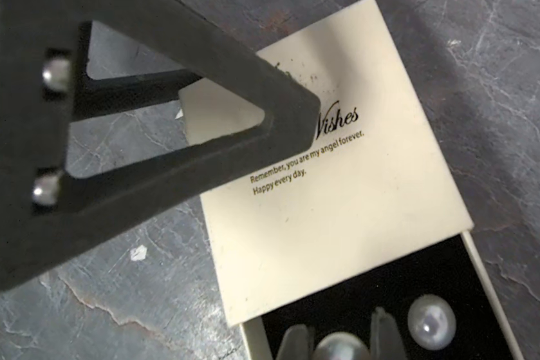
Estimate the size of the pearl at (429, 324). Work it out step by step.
Real size ≈ 1.4 cm
Edges: (414, 340), (449, 305)
Apparent size = √((449 − 414)² + (340 − 305)²) = 49 px
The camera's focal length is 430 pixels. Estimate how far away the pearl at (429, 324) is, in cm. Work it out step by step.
Depth = focal length × real size ÷ apparent size = 430 × 1.4 ÷ 49 = 12.3 cm
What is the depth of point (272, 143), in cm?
11.9
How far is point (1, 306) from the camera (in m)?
0.195
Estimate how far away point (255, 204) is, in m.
0.139
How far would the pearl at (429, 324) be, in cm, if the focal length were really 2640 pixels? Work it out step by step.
Depth = focal length × real size ÷ apparent size = 2640 × 1.4 ÷ 49 = 75.4 cm
